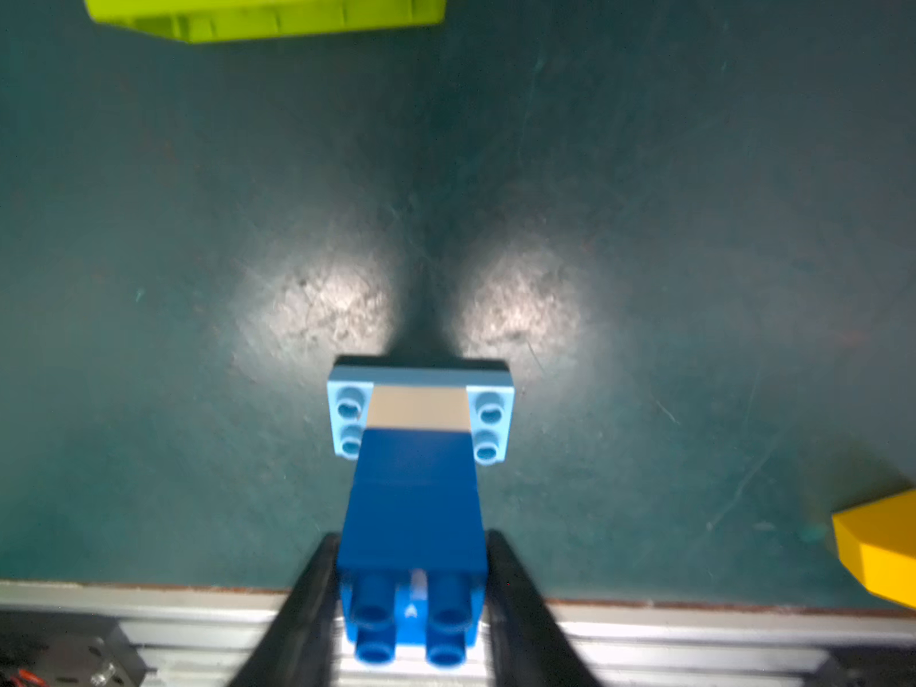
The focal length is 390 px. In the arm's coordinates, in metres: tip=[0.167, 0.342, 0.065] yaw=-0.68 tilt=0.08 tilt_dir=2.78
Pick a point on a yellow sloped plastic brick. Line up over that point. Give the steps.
Yellow sloped plastic brick: at (174, 24)
Spot straight below the gripper: (405, 557)
Gap right in the image ≈ -0.054 m
Gap up in the image ≈ 0.107 m
Image right, in the arm's axes = (cos(yaw), sin(yaw)) = (cos(-0.68), sin(-0.68)) = (0.778, -0.629)
Image up, in the arm's axes = (-sin(yaw), cos(yaw)) = (0.629, 0.778)
Move = gap right × image right + gap up × image up = -0.054 × (0.778, -0.629) + 0.107 × (0.629, 0.778) = (0.025, 0.117) m
Goal = tip + move = (0.167, 0.342) + (0.025, 0.117) = (0.192, 0.459) m
Distance to move = √(0.025² + 0.117²) = 0.120 m
Lined up already (within 0.02 m)? 0.120 ≥ 0.02, so no
